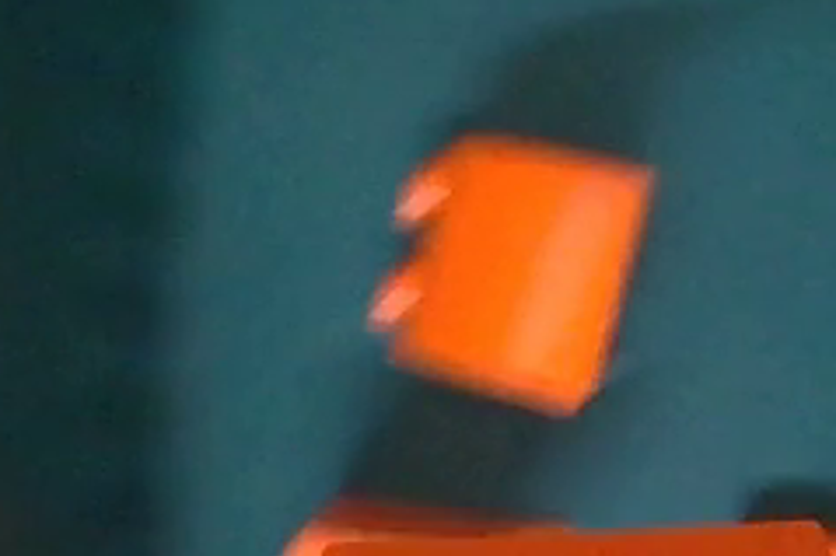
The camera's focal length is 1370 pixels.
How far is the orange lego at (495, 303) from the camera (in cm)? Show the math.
Physical size ≈ 3.4 cm
Edges: (472, 389), (539, 146)
Apparent size = √((539 − 472)² + (389 − 146)²) = 252 px
Distance = focal length × physical size / apparent size = 1370 × 3.4 / 252 = 18.5 cm
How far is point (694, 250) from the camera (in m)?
0.213
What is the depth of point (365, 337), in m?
0.214
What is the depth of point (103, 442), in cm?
19.3
